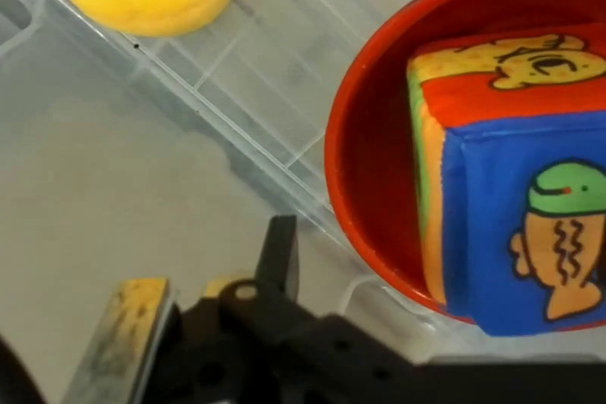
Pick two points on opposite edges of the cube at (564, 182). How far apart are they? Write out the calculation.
Physical span ≈ 9.6 cm
Opposite edges: (552, 27), (576, 327)
Span in pixels = sqrt((576 - 552)^2 + (327 - 27)^2) = 301 px
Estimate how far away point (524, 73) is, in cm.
16.2
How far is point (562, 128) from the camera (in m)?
0.14
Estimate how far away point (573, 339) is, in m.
0.31
